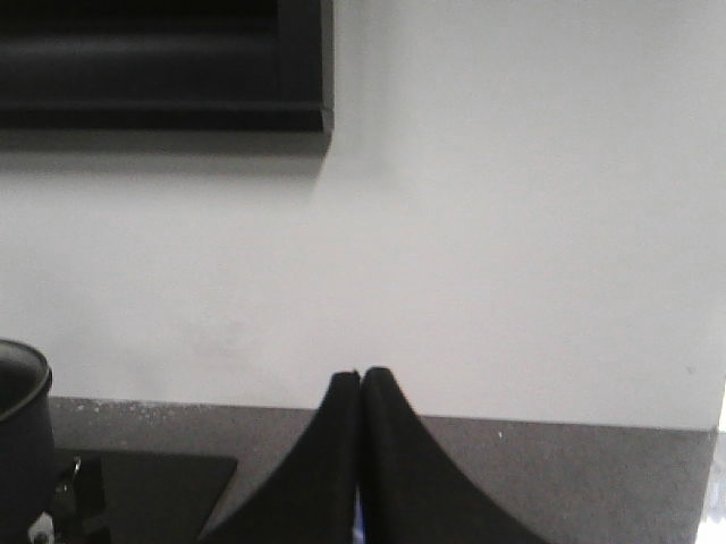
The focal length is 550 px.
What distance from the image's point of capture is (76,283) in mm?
589

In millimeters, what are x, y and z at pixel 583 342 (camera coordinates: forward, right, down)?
(556, 215, 82)

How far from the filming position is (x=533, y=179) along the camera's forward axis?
518 mm

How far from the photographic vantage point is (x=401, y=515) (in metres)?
0.063

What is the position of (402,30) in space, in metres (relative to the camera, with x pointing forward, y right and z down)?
(0.488, 0.030, -0.201)

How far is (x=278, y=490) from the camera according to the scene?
0.066 metres

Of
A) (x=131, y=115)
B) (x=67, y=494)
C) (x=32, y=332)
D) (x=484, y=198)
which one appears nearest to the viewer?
(x=67, y=494)

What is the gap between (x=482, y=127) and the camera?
1.666 feet

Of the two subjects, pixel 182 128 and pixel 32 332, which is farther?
pixel 32 332

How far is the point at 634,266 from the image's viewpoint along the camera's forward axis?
53.1 cm

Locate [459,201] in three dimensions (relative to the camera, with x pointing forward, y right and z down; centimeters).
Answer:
(52.9, 8.8, -5.7)

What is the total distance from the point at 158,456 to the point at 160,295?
6.38 inches

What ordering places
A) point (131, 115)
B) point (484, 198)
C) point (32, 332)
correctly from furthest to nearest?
point (32, 332) > point (484, 198) > point (131, 115)

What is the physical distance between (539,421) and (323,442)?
21.34 inches

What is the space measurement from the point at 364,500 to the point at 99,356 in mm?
599

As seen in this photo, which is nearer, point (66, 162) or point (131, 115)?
point (131, 115)

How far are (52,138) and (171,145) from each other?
0.389 feet

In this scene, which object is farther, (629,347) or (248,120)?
(629,347)

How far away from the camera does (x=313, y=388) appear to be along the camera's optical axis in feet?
1.946

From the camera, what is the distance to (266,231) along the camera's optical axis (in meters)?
0.555

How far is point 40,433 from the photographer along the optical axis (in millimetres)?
347

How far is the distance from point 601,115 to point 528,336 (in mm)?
220

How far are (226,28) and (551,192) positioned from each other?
1.060 ft
